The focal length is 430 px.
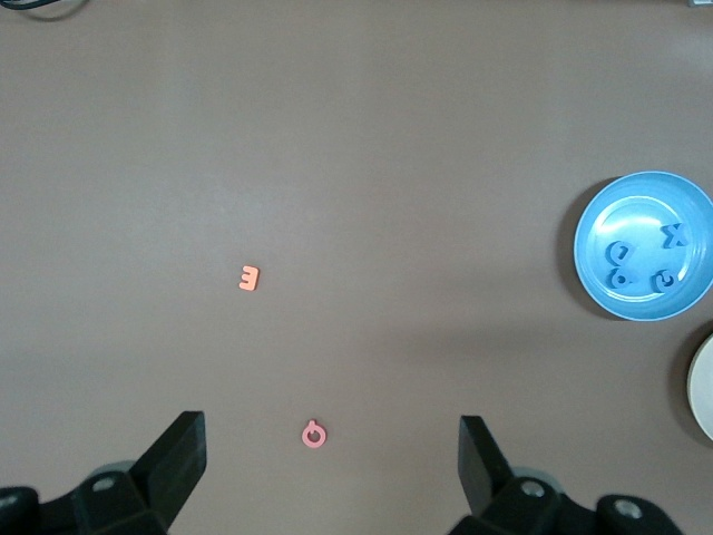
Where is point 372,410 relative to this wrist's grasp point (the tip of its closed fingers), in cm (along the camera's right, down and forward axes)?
(2.8, 13.2, 44.1)

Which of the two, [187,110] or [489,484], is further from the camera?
[187,110]

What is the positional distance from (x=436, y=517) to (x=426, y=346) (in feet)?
0.825

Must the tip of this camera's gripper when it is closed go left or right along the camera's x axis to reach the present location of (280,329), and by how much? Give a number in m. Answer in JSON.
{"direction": "left", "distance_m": 0.100}

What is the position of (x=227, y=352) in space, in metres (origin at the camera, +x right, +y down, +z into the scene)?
(-0.184, 0.112, 0.601)

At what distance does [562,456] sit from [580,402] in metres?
0.082

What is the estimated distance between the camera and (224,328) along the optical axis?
599 mm

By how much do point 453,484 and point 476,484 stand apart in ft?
1.803

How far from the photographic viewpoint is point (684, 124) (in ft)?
1.895

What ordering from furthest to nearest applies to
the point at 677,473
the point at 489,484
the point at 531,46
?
the point at 677,473 → the point at 531,46 → the point at 489,484

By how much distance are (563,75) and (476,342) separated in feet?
1.244

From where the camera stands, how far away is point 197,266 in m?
0.593

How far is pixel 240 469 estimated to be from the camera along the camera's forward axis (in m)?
0.613

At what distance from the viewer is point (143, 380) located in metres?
0.605

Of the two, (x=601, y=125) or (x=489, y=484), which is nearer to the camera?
(x=489, y=484)

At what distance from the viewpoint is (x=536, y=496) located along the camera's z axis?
0.332 feet

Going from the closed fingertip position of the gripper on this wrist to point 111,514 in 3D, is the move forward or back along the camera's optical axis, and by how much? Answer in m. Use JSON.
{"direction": "back", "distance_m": 0.072}

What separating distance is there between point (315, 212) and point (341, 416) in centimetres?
28.6

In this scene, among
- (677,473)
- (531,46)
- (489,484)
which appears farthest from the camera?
(677,473)

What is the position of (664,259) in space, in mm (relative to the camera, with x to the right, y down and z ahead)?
(415, -18, 583)

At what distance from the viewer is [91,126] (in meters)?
0.581

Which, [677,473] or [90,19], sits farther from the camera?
[677,473]

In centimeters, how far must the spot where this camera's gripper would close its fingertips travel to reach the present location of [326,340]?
43.7

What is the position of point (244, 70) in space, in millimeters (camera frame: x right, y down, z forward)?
(-155, -270, 575)

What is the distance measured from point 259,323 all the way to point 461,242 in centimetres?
30.0

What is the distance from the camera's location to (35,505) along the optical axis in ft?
0.326

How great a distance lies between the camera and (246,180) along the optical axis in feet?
1.919
